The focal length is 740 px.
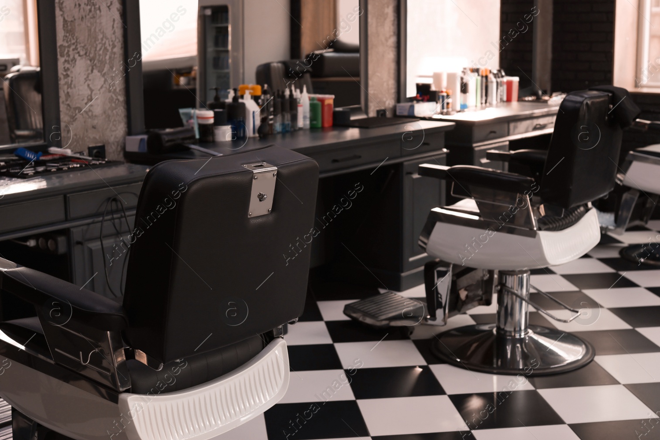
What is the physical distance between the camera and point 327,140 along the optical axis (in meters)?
3.35

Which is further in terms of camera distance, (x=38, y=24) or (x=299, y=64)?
(x=299, y=64)

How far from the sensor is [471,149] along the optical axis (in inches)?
163

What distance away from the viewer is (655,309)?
3658 millimetres

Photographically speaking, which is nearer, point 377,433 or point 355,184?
point 377,433

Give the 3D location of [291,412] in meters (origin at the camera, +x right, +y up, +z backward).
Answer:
(-0.14, -0.68, -2.61)

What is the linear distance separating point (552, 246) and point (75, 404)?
74.1 inches

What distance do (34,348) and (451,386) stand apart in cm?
165

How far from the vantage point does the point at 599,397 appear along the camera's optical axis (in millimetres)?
2702

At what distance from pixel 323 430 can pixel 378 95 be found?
7.93 feet

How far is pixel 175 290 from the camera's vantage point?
1484mm

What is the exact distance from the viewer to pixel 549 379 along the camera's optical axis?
2875mm

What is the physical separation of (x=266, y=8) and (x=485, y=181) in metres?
1.48

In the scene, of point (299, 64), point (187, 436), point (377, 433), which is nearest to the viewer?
point (187, 436)

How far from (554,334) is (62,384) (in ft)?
7.32

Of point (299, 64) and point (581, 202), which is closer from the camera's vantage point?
point (581, 202)

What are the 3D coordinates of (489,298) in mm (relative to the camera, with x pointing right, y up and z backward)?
(700, -346, -3263)

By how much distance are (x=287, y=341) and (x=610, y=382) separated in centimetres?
133

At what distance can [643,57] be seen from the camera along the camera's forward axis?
587cm

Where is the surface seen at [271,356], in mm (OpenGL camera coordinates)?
(-141, -327, -1779)

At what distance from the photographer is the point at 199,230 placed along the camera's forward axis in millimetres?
1476

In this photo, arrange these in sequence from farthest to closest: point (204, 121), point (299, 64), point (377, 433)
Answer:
point (299, 64) > point (204, 121) > point (377, 433)

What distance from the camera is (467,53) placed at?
5.20m
